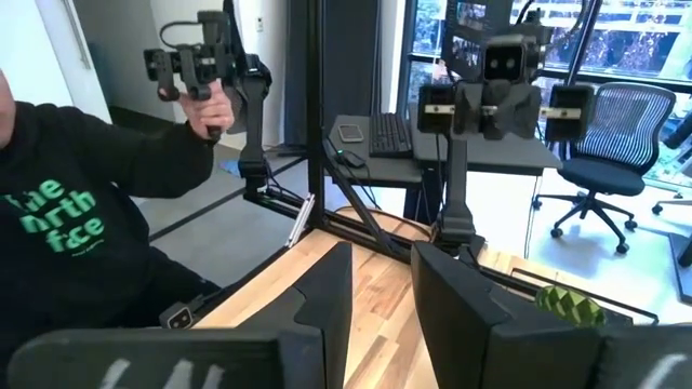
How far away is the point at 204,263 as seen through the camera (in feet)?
7.039

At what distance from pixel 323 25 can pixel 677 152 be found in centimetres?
349.3

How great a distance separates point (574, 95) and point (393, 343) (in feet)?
1.699

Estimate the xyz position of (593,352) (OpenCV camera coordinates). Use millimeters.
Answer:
(26, 17, 38)

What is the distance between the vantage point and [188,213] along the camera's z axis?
8.626ft

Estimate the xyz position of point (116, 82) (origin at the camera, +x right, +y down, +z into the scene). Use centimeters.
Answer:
(-279.4, -133.4, 408.9)

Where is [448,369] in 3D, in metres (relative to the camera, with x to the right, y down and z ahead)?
(0.021, 0.039, 0.077)

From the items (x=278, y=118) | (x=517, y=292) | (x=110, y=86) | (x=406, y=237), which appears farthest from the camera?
(x=110, y=86)

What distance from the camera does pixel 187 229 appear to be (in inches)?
96.42

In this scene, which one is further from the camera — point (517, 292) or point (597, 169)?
point (597, 169)

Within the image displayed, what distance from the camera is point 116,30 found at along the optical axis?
3.685 m

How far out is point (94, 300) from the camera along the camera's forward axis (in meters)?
0.869

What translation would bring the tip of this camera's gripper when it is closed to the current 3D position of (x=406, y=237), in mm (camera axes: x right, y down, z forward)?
(136, 96, 860)

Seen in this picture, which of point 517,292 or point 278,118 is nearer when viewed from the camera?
point 517,292

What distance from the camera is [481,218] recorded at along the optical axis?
8.928ft

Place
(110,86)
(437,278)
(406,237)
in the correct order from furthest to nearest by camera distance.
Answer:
(110,86) → (406,237) → (437,278)

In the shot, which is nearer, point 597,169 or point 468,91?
point 468,91

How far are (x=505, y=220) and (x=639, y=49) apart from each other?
192.2cm

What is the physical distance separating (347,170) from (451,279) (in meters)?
1.125

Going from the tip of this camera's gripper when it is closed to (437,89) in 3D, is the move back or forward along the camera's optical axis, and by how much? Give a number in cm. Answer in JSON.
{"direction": "forward", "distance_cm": 38.4}

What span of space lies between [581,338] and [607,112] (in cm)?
333.6

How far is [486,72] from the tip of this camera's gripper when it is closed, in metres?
0.388

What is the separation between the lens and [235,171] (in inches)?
129.49

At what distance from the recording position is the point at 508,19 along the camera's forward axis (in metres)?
0.952

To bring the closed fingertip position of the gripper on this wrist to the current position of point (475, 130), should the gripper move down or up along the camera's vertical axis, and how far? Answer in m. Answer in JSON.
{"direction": "up", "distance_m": 0.102}

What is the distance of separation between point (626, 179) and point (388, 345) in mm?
2591

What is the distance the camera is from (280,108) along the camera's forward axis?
146.68 inches
